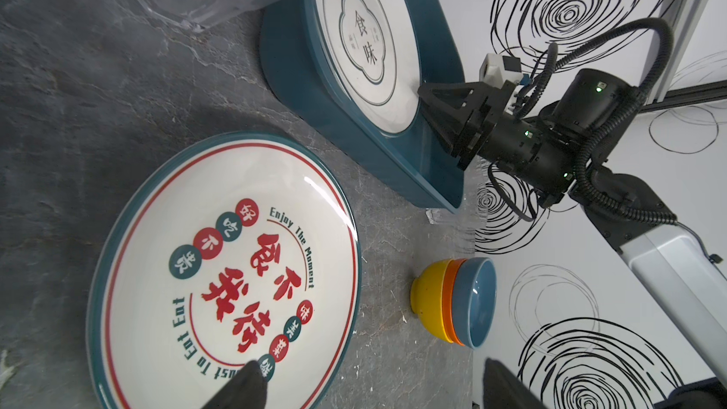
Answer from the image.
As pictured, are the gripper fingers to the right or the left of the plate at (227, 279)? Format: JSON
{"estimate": "right"}

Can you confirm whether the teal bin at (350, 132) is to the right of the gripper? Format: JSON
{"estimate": false}

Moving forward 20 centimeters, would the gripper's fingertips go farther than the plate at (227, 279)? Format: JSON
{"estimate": true}

